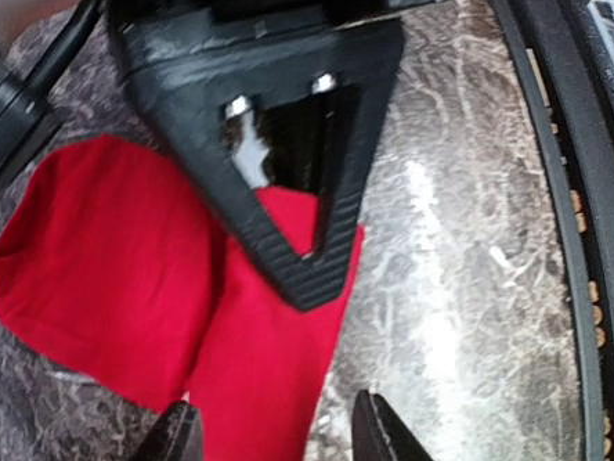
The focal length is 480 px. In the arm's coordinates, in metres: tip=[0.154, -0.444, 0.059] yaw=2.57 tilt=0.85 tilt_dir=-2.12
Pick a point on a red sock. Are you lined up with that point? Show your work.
Red sock: pixel (267, 352)
Going straight down, the gripper lands at: (278, 405)
Gap right in the image ≈ -0.003 m
Gap up in the image ≈ 0.014 m
Image right, in the arm's axes = (cos(yaw), sin(yaw)) = (cos(2.57), sin(2.57)) = (-0.841, 0.541)
Image up, in the arm's axes = (-sin(yaw), cos(yaw)) = (-0.541, -0.841)
Move = gap right * image right + gap up * image up = -0.003 * (-0.841, 0.541) + 0.014 * (-0.541, -0.841) = (-0.005, -0.013) m
Target = tip + move = (0.154, -0.444) + (-0.005, -0.013) = (0.149, -0.457) m
Length of the move = sqrt((-0.005)^2 + (-0.013)^2) = 0.014 m
Lined up (within 0.02 m)? 0.014 < 0.02, so yes
